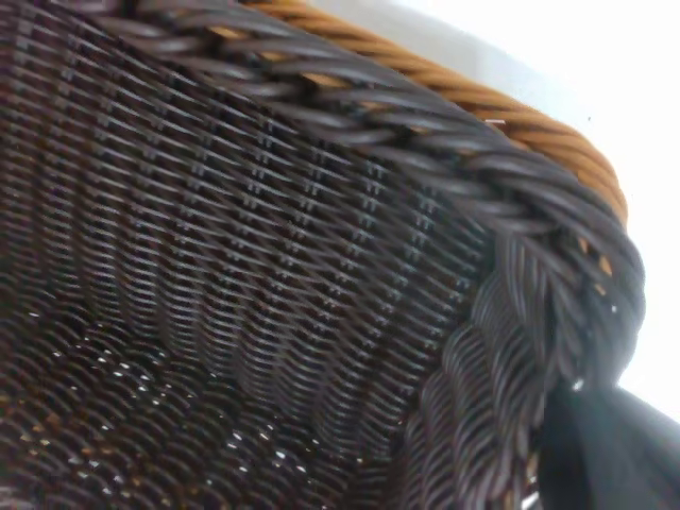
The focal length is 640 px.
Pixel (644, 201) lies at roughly 25 cm from the camera.
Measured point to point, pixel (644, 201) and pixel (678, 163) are 2 cm apart.
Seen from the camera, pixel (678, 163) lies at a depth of 24 cm.
